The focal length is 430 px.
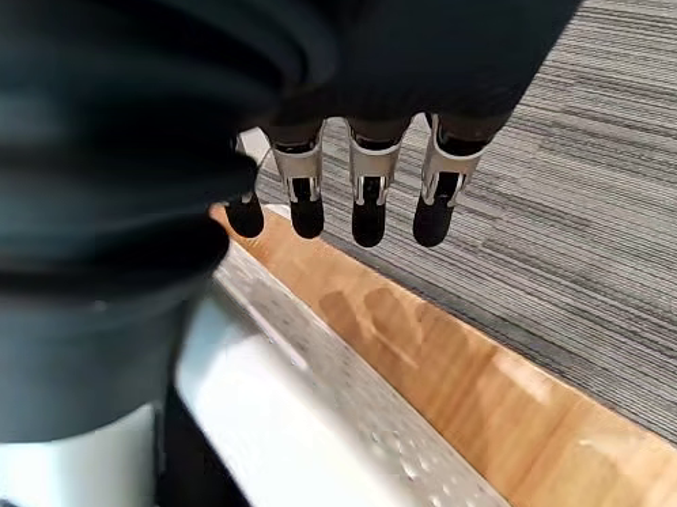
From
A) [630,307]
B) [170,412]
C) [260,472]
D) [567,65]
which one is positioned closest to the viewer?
[260,472]

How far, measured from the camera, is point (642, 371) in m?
0.46

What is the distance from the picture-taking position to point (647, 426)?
442 millimetres

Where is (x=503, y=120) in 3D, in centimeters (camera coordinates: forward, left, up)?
(10.4, -3.8, 3.0)

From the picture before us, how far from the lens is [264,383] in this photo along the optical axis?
6.1 cm

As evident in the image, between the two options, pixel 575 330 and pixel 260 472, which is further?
pixel 575 330

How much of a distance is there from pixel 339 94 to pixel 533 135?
1.947 feet

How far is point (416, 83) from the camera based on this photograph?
0.239 feet

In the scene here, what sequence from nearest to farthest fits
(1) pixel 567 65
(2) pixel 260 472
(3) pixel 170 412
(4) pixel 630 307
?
(2) pixel 260 472 < (3) pixel 170 412 < (4) pixel 630 307 < (1) pixel 567 65

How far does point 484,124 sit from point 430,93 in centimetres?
3.2

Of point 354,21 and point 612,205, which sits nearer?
point 354,21

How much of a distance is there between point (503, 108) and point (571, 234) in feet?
1.68

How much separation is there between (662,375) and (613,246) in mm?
152

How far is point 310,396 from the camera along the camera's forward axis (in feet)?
0.19

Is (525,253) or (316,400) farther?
(525,253)

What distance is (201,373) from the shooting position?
0.182 ft

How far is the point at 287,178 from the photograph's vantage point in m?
0.16

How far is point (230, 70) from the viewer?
5.0 centimetres

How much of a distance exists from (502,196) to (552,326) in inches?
7.18

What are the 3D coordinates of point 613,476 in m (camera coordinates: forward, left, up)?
(0.098, -0.066, -0.053)

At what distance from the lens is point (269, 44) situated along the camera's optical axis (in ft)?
0.17

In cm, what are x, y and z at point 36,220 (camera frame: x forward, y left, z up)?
(4.1, 2.8, 0.3)

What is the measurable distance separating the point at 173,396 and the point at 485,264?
517mm
